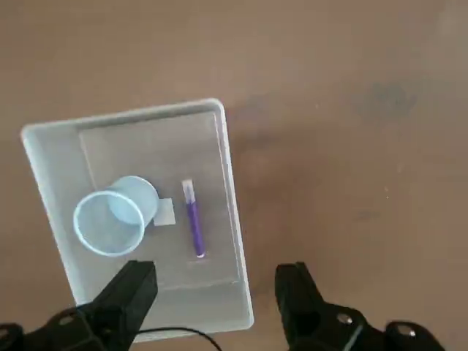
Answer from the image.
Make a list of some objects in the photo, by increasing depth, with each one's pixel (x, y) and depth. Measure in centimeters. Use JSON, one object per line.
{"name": "white plastic tray", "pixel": [55, 154], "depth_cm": 38.5}
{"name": "clear plastic cup", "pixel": [112, 221], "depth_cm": 43.7}
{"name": "purple marker", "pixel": [187, 184], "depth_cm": 45.3}
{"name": "white square eraser", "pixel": [164, 215], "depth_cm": 46.5}

